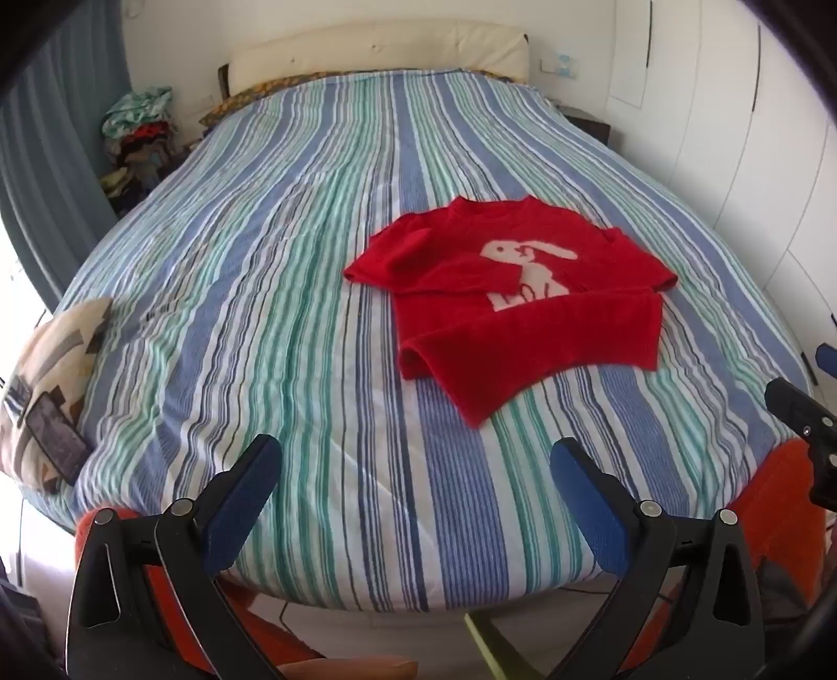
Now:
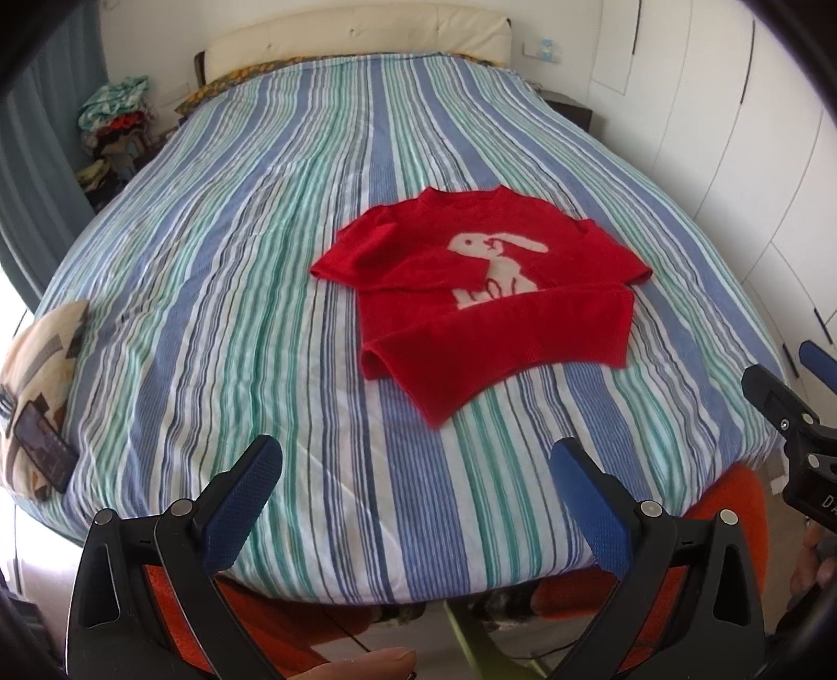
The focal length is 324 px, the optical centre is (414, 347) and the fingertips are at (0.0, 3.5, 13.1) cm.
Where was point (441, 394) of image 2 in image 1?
[481, 393]
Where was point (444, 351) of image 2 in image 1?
[482, 350]
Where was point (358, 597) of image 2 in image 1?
[388, 603]
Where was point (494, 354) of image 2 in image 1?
[532, 355]
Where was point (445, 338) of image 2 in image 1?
[484, 338]
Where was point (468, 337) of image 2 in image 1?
[506, 338]
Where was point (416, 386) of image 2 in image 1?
[456, 385]
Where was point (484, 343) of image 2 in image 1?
[521, 344]
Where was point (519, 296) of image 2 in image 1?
[553, 300]
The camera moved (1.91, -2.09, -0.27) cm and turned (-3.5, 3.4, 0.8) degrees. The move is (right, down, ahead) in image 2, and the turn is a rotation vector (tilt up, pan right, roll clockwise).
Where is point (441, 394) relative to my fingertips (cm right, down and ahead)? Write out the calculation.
Match in image 1: (481, 393)
Lens distortion: small
Without the rotation = (481, 393) rotated by (3.5, -3.4, -0.8) degrees = (461, 372)
Disparity in y = 372 - 394 = -22 px
Pixels from centre = 372 - 347 = 25 px
Depth = (focal length · move down - pixels from centre · move ahead) / disparity = (324 · (-2.09) - 25 · (-0.27)) / (-22) = (-677.16 - (-6.75)) / (-22) = -670.41 / (-22) = 30.5 cm
Right of the camera = (x - centre x) · depth / focal length = (441 - 414) · 30.5 / 324 = 2.5 cm
Down from the camera = (y - centre y) · depth / focal length = (394 - 347) · 30.5 / 324 = 4.4 cm
Offset = (right, down, depth) - fingertips = (2.5, 4.4, 30.5) - (0.0, 3.5, 13.1) = (2.5, 0.9, 17.4) cm
Would closing now pinch that exact spot? no
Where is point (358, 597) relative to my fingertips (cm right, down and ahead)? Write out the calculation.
Match in image 1: (388, 603)
Lens distortion: too large to triangulate
Depth ≈ 21.8 cm
Right of the camera ≈ -4.9 cm
Down from the camera ≈ 22.0 cm
Offset = (right, down, depth) - fingertips = (-4.9, 22.0, 21.8) - (0.0, 3.5, 13.1) = (-4.9, 18.5, 8.7) cm
Would closing now pinch that exact spot? no
